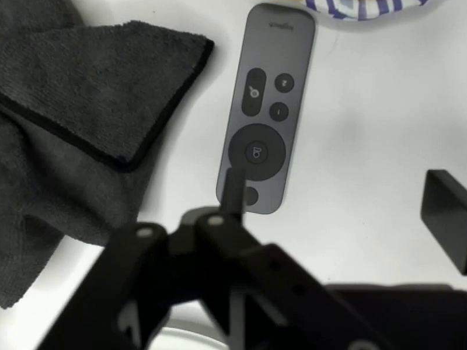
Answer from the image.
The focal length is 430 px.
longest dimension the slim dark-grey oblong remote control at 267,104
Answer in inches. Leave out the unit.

5.6

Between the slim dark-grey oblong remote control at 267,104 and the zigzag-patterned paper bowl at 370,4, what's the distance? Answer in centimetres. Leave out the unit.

9.1

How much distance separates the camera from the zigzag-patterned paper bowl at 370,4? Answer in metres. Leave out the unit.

0.254

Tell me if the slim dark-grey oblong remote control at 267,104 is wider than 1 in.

yes

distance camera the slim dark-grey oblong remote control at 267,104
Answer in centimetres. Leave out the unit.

29.4

